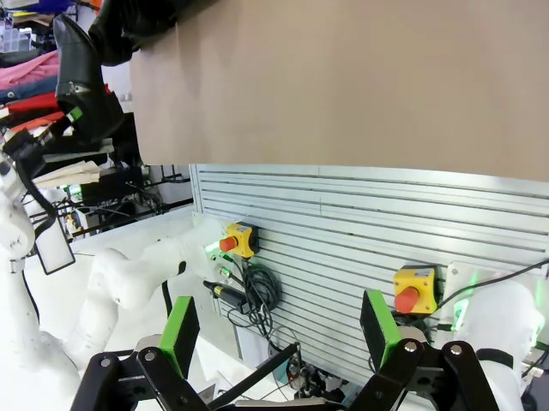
What is the distance between the camera and point 527,108?
approximately 259 mm
Ranking point 329,78 and point 59,306 by distance from the camera, which comes out farther?
point 59,306
Need depth of point 163,255 from the camera.
approximately 819 mm
How far off is point 415,93 from whoever took this picture?
approximately 355 mm
Is point 389,14 less than 200 mm from the camera?
no
Checking: how far is point 505,175 from my camera right now?
approximately 303 mm
